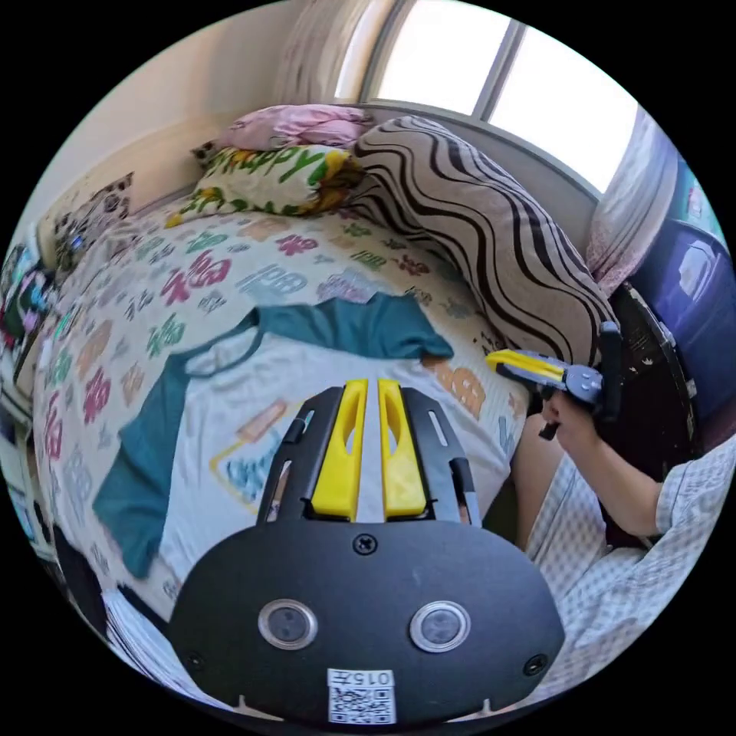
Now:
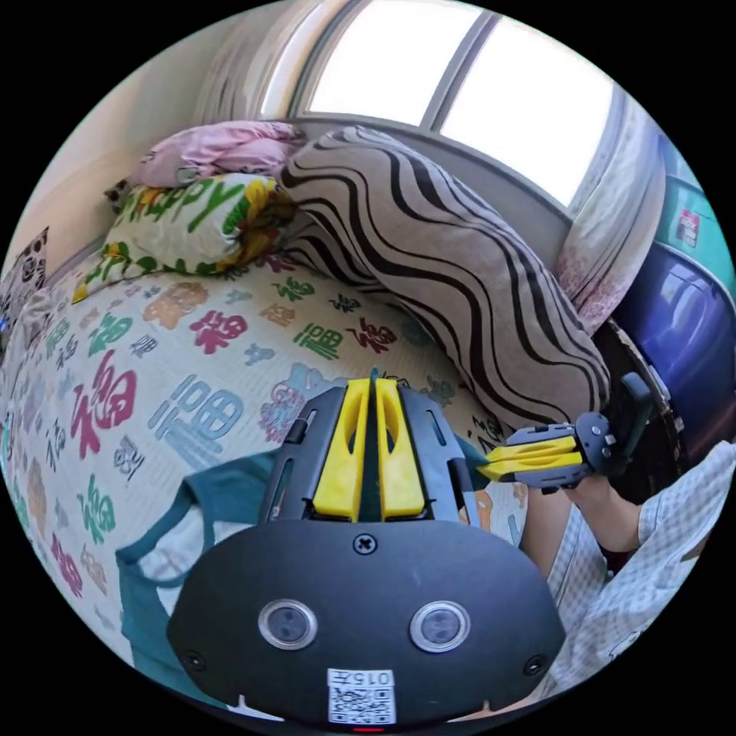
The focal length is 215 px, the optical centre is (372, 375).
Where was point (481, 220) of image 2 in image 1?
[494, 181]
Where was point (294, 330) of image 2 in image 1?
[352, 252]
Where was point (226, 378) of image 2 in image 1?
[298, 267]
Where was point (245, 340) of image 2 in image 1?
[315, 251]
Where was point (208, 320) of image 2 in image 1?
[289, 239]
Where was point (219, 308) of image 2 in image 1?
[298, 234]
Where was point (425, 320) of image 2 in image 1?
[449, 249]
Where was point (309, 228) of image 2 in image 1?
[372, 189]
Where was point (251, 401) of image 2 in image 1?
[313, 280]
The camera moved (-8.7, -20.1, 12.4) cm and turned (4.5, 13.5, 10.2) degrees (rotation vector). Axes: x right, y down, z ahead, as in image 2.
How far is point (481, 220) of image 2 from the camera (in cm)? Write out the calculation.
Match in image 1: (494, 181)
Lens distortion: too large to triangulate
Depth by eye ≈ 32.9 cm
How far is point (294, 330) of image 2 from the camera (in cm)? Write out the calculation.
Match in image 1: (352, 252)
Lens distortion: too large to triangulate
Depth by eye ≈ 45.2 cm
